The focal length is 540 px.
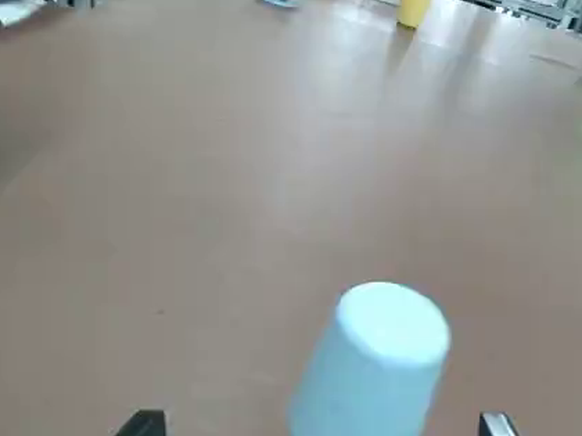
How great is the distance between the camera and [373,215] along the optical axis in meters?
0.493

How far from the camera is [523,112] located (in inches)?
34.24

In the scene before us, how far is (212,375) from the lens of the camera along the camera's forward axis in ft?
1.018

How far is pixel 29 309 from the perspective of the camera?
1.077 feet

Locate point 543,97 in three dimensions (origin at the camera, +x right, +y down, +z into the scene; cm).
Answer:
(47.7, -22.9, 97.6)

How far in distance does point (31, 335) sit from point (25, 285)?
0.139 feet

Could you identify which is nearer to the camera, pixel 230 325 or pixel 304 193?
pixel 230 325

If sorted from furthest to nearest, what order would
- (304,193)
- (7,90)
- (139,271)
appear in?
(7,90)
(304,193)
(139,271)

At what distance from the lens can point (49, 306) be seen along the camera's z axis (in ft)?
1.092

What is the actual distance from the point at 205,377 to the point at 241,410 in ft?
0.098

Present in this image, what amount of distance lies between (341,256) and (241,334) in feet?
0.403

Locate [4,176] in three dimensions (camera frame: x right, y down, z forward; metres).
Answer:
(-0.215, -0.031, 0.435)

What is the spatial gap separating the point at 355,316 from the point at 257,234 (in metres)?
0.192

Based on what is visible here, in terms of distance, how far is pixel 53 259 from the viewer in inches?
14.49

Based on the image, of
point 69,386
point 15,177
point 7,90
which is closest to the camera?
point 69,386

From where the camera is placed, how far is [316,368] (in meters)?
0.271

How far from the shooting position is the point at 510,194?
59.1cm

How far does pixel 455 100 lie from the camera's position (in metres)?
0.837

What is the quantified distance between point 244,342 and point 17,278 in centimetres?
14.4

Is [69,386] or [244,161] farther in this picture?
[244,161]

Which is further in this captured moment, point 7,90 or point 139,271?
point 7,90

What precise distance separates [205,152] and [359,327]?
322 millimetres

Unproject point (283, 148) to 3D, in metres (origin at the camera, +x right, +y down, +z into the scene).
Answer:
(-0.006, -0.072, 0.570)
